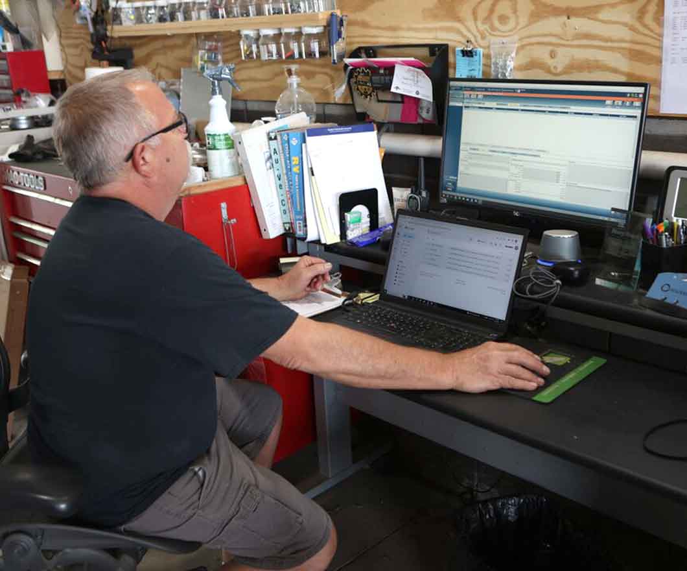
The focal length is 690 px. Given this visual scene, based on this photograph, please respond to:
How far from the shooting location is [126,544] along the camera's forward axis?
1.27 m

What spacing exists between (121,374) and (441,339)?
2.29 feet

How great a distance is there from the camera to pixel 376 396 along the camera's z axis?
196 centimetres

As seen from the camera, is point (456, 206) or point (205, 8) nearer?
point (456, 206)

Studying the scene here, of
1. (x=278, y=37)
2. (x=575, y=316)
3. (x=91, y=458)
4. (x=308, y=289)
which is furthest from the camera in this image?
(x=278, y=37)

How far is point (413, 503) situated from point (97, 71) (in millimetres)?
2040

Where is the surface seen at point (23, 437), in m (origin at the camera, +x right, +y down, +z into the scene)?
(-0.68, 0.32, 1.47)

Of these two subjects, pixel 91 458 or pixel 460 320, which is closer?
pixel 91 458

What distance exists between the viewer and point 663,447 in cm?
117

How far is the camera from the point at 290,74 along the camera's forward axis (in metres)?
2.54

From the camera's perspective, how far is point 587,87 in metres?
1.61

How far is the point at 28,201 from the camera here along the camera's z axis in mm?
2730

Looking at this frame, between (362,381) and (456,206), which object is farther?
(456,206)

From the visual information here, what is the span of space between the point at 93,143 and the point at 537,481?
1173 mm

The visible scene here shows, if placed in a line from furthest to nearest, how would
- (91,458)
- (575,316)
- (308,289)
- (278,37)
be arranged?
(278,37) → (308,289) → (575,316) → (91,458)

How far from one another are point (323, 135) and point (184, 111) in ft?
3.34

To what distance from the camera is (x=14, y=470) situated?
1.19m

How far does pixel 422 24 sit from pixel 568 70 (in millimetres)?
493

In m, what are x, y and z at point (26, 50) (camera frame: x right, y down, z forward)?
(-1.57, -1.17, 3.45)

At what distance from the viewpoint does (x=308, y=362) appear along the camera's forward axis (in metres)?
1.33

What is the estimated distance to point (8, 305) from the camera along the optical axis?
2662mm

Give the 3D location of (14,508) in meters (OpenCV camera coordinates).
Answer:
(-0.56, 0.38, 1.18)

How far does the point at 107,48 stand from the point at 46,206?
38.2 inches
